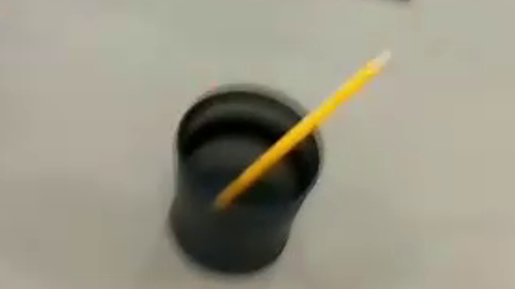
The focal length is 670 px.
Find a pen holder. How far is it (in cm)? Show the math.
Location: (225, 132)
Endpoints: (237, 272), (253, 89)
Size in the image = √((253 - 237)² + (272 - 89)²) = 184 px
True size ≈ 11.6 cm
Distance from the camera = focal length × true size / size in the image = 670 × 11.6 / 184 = 42.2 cm
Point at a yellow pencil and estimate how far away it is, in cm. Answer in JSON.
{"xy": [245, 178], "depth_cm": 37.5}
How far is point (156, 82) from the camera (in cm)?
50.8
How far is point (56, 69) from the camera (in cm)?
51.2
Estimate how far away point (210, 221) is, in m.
0.37
